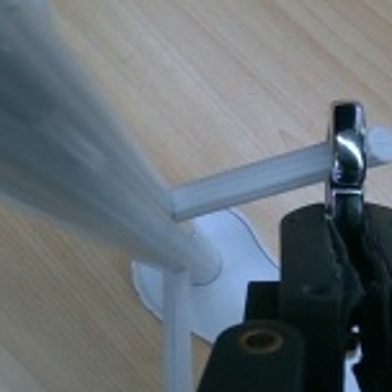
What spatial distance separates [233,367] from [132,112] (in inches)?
8.93

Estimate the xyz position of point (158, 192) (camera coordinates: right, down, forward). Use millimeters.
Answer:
(-7, -1, 115)

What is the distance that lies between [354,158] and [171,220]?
0.144 feet

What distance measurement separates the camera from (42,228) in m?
0.28

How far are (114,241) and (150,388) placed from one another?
160mm

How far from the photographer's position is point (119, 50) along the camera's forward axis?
11.42 inches

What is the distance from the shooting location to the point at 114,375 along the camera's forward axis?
258 mm

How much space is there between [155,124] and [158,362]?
0.365 ft

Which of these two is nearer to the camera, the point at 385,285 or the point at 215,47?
the point at 385,285

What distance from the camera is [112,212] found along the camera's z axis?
0.311 feet

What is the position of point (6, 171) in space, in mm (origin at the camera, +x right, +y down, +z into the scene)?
(-20, -3, 65)

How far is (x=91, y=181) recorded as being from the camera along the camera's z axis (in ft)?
0.26

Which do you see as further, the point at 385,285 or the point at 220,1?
the point at 220,1

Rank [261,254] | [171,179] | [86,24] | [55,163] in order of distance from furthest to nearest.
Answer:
[86,24] → [171,179] → [261,254] → [55,163]

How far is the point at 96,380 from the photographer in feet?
0.85

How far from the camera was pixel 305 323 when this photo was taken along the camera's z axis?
0.08 m

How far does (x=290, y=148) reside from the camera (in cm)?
26.7

